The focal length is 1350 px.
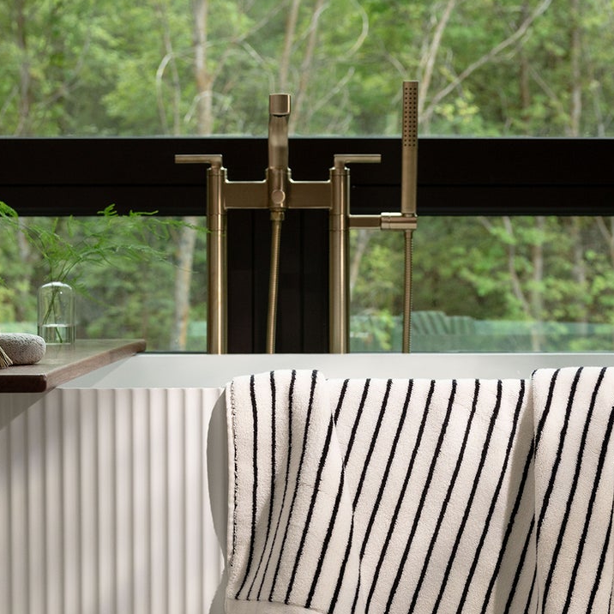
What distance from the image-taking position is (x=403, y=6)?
2912 millimetres

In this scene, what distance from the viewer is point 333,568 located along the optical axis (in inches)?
62.9

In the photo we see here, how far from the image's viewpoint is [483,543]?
5.31ft

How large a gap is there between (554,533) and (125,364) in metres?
1.11

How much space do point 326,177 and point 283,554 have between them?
1.34 meters

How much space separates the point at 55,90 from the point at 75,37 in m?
0.12

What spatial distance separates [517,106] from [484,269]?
0.35 m

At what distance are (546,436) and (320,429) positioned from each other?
10.5 inches

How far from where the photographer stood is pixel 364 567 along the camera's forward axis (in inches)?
63.4

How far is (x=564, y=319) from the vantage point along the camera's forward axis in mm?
2879

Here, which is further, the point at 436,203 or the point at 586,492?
the point at 436,203

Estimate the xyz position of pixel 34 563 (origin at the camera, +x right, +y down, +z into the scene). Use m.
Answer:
(-0.33, 0.31, 1.62)

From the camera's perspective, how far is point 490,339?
2.87 meters

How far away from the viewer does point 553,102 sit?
2.91 meters

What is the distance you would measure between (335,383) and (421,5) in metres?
1.49

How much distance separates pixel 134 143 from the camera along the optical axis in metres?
2.81

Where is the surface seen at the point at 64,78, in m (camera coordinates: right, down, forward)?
(-0.51, -0.48, 2.86)

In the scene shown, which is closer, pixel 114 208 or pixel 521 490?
pixel 521 490

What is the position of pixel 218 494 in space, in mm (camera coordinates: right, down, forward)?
(-107, 227, 1624)

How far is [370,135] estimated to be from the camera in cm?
290

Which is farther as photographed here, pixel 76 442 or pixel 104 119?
pixel 104 119
